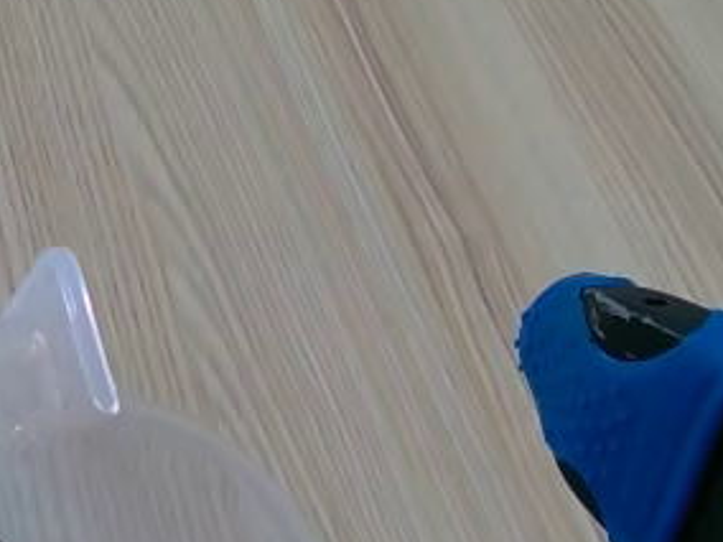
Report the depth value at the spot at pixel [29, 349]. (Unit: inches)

The spot at pixel [29, 349] sits about 7.0 in away.

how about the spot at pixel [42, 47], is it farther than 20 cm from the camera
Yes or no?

Yes

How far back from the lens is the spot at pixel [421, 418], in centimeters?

The depth is 29.6 cm.

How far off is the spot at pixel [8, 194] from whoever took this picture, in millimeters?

Looks like 280 mm.

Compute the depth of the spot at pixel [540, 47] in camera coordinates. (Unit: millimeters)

It's about 402 mm away.

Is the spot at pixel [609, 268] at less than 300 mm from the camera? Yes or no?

No

